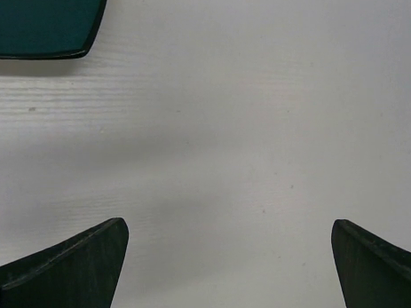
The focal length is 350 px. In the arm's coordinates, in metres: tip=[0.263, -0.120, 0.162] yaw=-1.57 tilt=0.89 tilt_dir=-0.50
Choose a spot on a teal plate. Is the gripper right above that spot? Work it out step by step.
Teal plate: pixel (34, 12)
Going straight down, the gripper lands at: (140, 185)
Offset right in the image ≈ -0.067 m
Offset up in the image ≈ 0.104 m
Image right, in the arm's axes = (cos(yaw), sin(yaw)) = (cos(-1.57), sin(-1.57)) = (0.001, -1.000)
Image up, in the arm's axes = (-sin(yaw), cos(yaw)) = (1.000, 0.001)
Move = offset right × image right + offset up × image up = -0.067 × (0.001, -1.000) + 0.104 × (1.000, 0.001) = (0.104, 0.067) m
Target = tip + move = (0.263, -0.120) + (0.104, 0.067) = (0.367, -0.053) m
Length of the move = √(0.104² + 0.067²) = 0.124 m
Lined up (within 0.02 m)? 0.124 ≥ 0.02, so no
